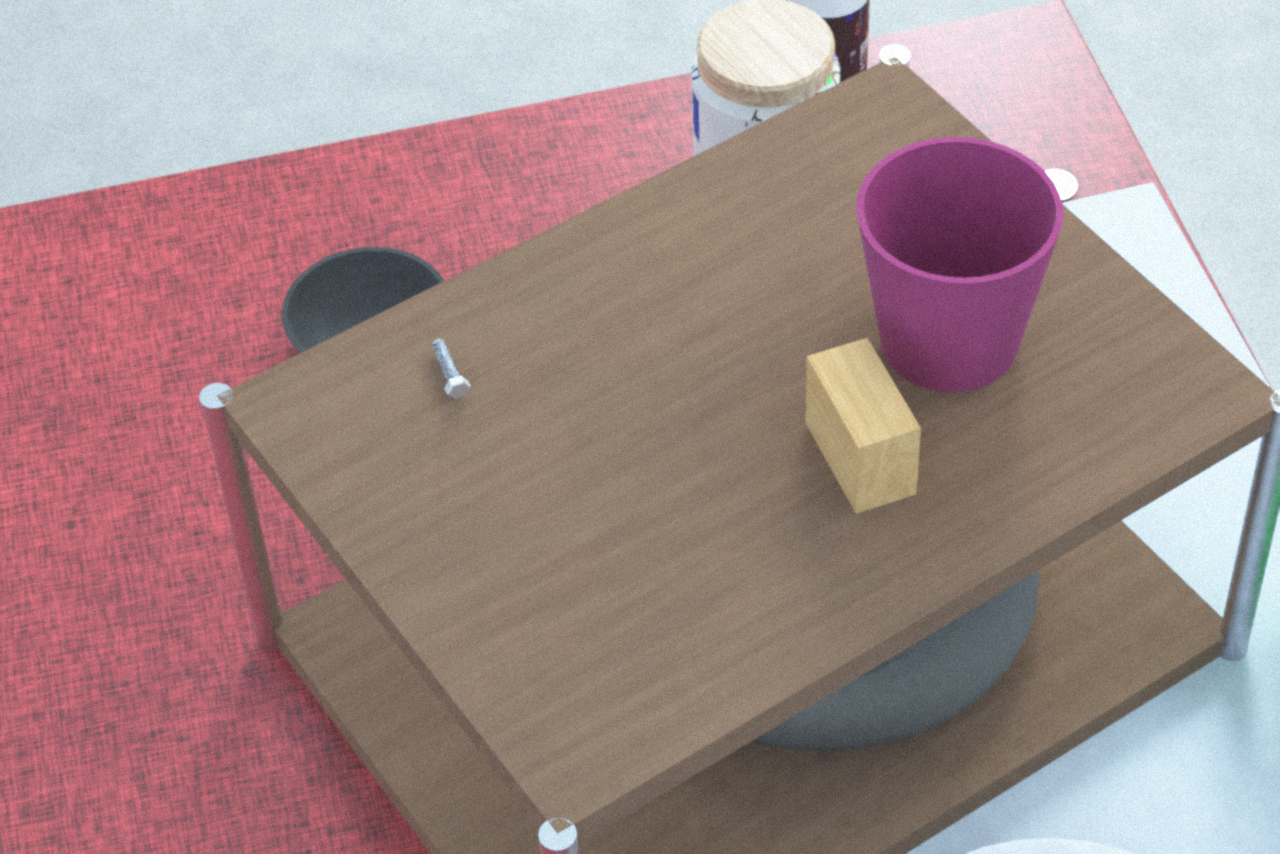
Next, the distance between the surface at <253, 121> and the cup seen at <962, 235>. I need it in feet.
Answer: approx. 5 feet
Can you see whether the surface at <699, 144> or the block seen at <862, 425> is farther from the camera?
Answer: the surface at <699, 144>
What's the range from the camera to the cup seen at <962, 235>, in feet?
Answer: approx. 4 feet
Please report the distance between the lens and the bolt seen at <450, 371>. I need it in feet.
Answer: approx. 4 feet
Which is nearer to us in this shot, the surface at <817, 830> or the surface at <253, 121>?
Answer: the surface at <817, 830>
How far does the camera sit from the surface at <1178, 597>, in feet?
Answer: approx. 4 feet
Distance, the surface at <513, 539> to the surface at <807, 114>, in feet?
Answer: approx. 1 foot
